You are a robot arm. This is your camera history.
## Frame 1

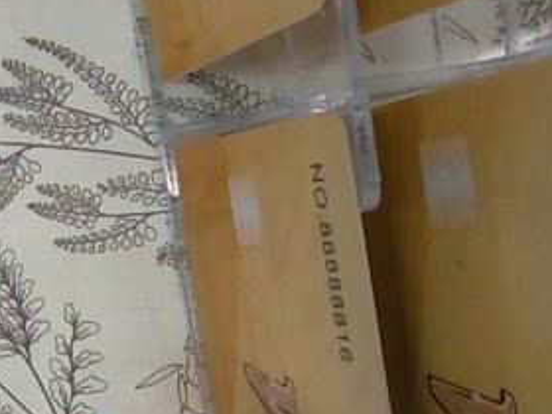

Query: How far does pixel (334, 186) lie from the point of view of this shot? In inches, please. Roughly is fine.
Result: 3 inches
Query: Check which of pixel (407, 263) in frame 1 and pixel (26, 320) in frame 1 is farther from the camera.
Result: pixel (26, 320) in frame 1
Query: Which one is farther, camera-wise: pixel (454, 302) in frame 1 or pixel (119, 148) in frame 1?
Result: pixel (119, 148) in frame 1
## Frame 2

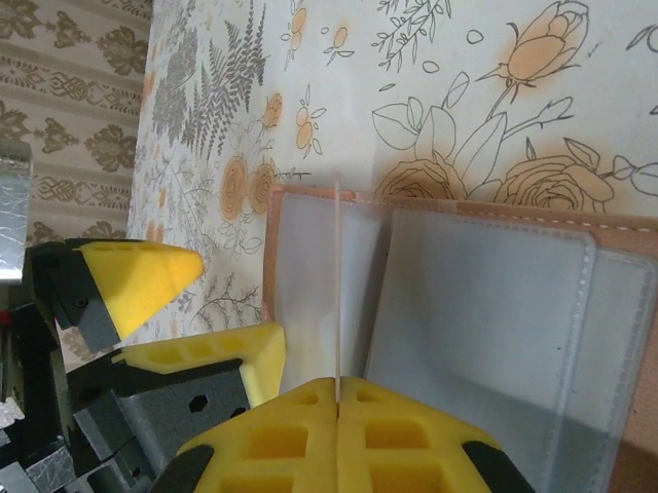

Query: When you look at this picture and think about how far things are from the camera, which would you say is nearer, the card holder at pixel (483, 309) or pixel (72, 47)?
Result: the card holder at pixel (483, 309)
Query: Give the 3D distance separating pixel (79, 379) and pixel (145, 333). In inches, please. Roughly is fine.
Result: 12 inches
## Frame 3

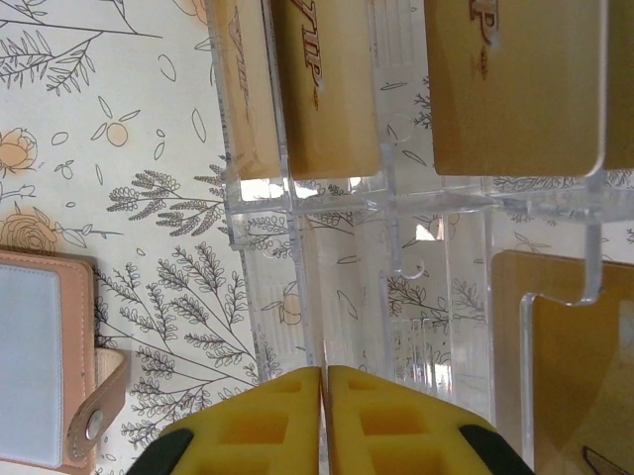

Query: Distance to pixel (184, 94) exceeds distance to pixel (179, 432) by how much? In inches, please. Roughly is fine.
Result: 3 inches
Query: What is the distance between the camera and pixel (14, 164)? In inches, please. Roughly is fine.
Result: 6 inches
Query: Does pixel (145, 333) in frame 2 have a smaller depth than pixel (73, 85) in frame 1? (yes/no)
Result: no
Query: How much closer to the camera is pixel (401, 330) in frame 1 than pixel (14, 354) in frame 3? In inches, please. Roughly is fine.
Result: 3 inches
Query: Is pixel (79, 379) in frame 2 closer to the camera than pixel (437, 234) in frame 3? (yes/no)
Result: yes
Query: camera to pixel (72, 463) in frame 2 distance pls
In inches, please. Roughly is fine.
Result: 5 inches
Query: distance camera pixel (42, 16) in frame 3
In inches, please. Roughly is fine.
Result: 6 inches
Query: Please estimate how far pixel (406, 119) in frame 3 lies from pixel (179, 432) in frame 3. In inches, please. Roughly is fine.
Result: 5 inches
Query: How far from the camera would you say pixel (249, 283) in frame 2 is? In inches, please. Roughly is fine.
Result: 8 inches
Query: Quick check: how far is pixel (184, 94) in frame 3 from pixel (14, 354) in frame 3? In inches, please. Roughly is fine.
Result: 5 inches
